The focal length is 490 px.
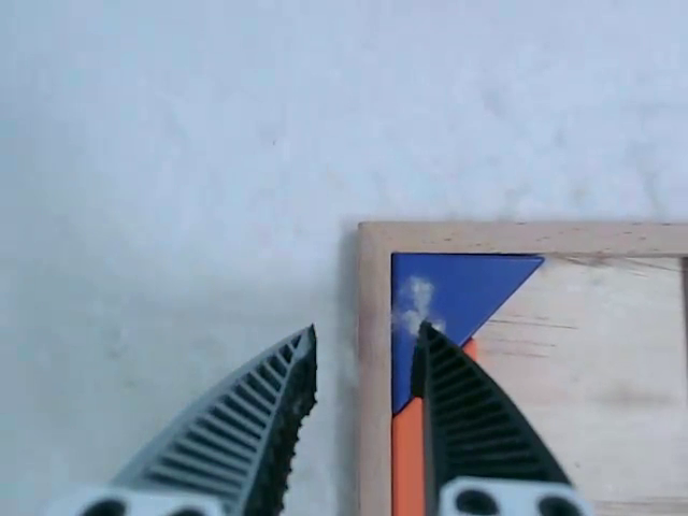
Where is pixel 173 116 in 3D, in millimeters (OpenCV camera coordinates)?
(-47, -40, 145)

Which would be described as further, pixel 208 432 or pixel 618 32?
pixel 618 32

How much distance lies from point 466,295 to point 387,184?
3.9 centimetres

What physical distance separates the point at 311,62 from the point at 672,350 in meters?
0.136

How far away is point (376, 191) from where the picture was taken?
14.5 cm

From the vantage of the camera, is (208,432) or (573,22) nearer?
(208,432)

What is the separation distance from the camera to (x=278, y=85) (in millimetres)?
147

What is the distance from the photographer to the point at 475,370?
0.110 m

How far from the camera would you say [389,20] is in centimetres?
15.0

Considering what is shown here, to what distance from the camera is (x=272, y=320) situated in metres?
0.141

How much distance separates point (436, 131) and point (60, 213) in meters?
0.113

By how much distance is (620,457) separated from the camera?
0.462 ft

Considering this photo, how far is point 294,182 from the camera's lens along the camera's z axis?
145 millimetres

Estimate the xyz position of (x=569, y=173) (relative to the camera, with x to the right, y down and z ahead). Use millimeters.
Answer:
(71, -24, 148)

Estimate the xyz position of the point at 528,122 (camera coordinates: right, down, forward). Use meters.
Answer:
(0.059, -0.039, 0.149)

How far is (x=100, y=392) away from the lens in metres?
0.138

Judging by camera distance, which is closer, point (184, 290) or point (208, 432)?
point (208, 432)

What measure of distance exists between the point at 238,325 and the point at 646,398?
120 mm

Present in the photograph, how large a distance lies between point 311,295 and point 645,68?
124 mm

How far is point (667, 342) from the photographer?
14.3 centimetres

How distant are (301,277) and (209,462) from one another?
0.064 meters
